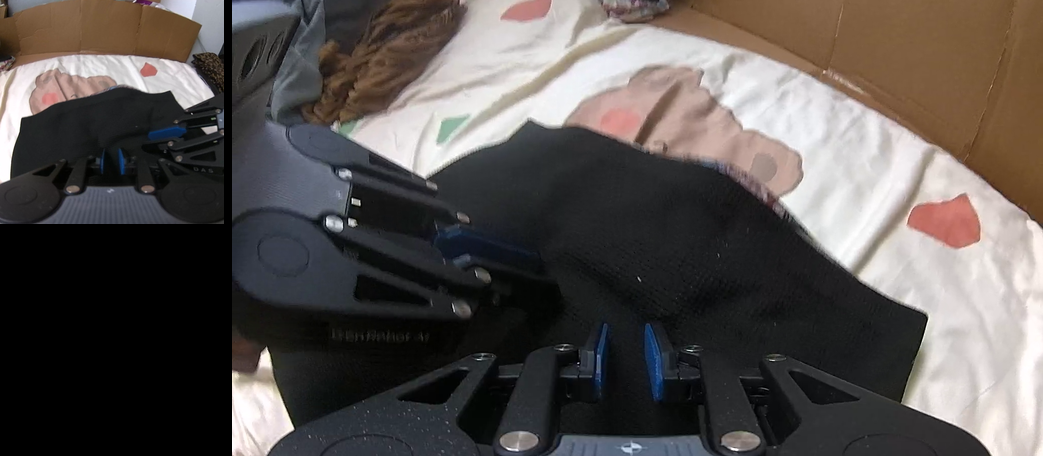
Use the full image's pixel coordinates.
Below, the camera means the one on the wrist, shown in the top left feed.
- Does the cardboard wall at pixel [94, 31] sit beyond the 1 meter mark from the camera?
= No
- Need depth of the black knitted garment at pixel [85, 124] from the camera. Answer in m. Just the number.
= 0.171
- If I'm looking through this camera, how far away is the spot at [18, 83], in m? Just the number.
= 0.265
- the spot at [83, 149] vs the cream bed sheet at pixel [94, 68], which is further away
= cream bed sheet at pixel [94, 68]
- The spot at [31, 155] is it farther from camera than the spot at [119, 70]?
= No
